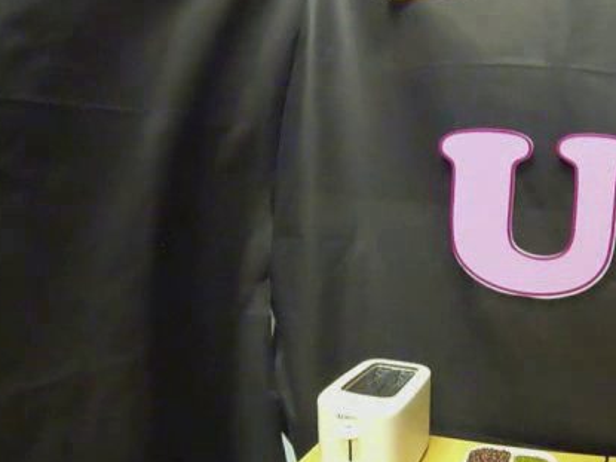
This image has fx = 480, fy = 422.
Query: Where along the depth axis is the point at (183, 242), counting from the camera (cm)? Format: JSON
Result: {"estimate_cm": 77.5}
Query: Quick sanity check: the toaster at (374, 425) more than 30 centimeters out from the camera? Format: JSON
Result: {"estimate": true}
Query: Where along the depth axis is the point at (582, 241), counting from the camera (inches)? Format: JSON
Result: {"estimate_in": 25.0}
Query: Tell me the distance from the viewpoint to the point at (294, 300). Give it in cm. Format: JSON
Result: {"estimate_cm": 91.6}
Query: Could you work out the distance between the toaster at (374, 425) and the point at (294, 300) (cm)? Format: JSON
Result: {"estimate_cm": 38.6}
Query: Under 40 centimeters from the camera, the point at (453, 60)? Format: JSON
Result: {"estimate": false}
